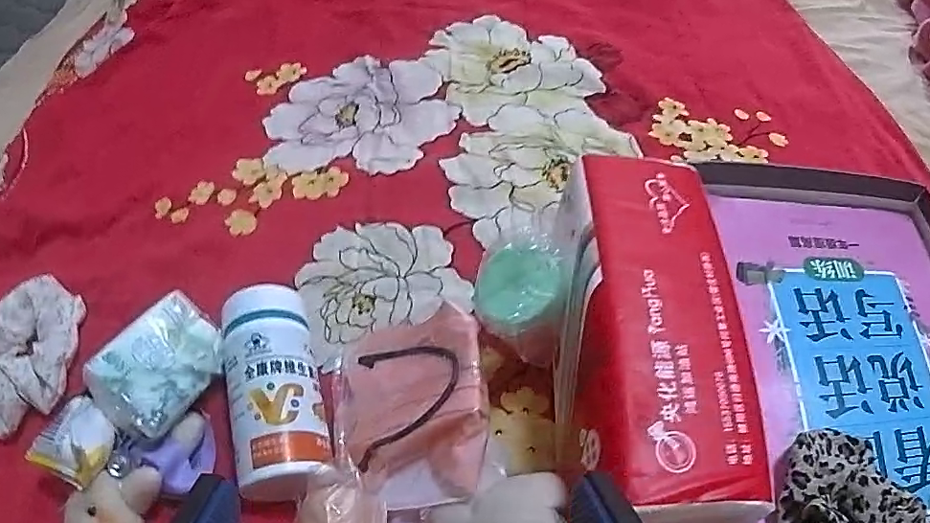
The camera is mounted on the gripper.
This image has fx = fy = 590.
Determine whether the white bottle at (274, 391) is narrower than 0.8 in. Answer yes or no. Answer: No.
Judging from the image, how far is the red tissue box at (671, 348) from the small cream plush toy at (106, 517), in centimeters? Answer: 27.5 cm.
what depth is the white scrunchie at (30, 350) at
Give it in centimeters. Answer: 33.7 cm.
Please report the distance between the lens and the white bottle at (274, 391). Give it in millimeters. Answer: 277 mm.
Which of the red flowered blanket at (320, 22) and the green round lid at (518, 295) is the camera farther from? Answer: The red flowered blanket.
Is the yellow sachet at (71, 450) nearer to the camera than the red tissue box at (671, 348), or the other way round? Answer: The red tissue box.
